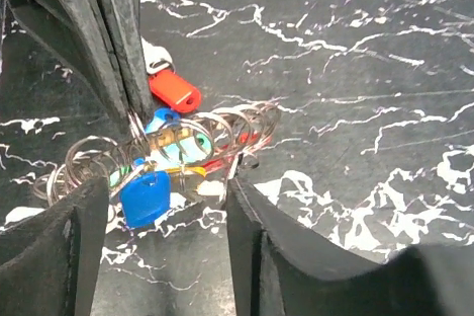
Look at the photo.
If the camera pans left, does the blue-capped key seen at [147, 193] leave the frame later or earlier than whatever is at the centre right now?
later
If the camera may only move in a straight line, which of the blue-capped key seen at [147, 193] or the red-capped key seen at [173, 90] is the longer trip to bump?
the red-capped key
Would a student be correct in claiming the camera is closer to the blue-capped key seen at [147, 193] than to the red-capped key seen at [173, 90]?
yes
